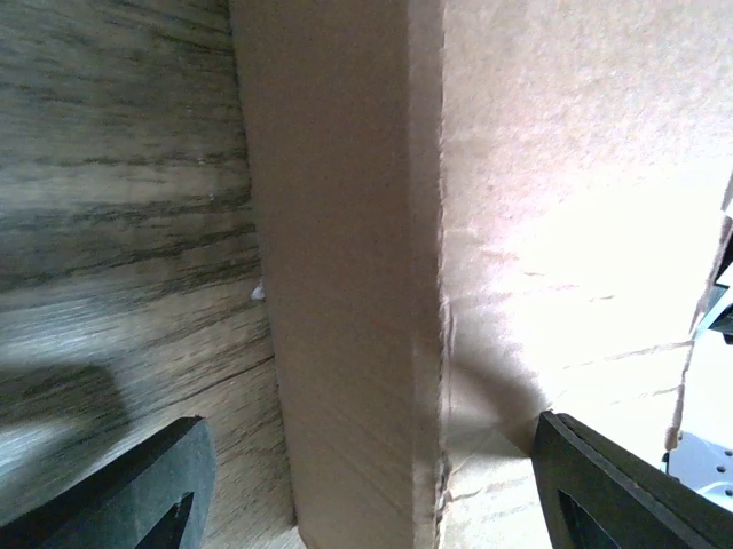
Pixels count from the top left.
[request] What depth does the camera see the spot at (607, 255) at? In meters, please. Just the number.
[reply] 0.085
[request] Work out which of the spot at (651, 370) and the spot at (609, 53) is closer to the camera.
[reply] spot at (609, 53)
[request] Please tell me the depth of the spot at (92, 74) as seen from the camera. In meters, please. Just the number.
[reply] 0.081
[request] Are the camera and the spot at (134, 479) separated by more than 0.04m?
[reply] Yep.
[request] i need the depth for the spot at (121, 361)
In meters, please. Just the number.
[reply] 0.094
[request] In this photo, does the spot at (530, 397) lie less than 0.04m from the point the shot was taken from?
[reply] Nope.
